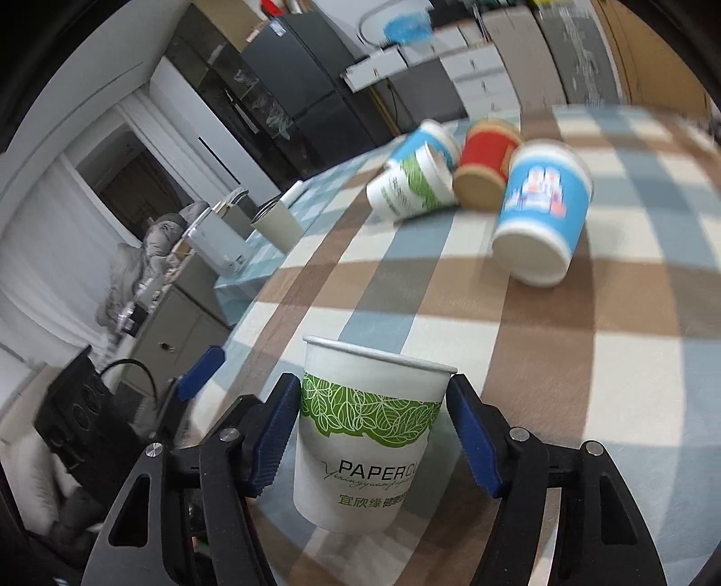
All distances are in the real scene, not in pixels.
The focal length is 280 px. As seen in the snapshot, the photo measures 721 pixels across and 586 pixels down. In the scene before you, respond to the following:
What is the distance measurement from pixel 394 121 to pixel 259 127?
4.968 ft

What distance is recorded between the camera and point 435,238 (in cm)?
26.9

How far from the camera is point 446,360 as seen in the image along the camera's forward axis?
0.18m

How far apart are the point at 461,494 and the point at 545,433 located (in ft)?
0.19

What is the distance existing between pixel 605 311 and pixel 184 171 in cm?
431.5

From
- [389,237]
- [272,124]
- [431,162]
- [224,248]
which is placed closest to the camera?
[431,162]

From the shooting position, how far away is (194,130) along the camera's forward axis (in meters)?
2.58

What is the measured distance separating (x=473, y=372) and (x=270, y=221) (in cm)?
53.8

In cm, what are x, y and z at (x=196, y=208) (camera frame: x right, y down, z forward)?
(-139.6, -81.8, 177.3)

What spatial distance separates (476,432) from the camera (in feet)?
0.26

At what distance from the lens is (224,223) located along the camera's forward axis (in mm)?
847

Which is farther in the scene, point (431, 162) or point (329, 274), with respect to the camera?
point (329, 274)

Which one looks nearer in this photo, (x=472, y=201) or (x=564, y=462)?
(x=564, y=462)

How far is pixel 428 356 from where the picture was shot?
0.19 meters

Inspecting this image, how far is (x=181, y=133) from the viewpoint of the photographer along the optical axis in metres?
2.65

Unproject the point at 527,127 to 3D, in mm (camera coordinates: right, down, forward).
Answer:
(258, -304, 332)

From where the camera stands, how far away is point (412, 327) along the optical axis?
0.21 m
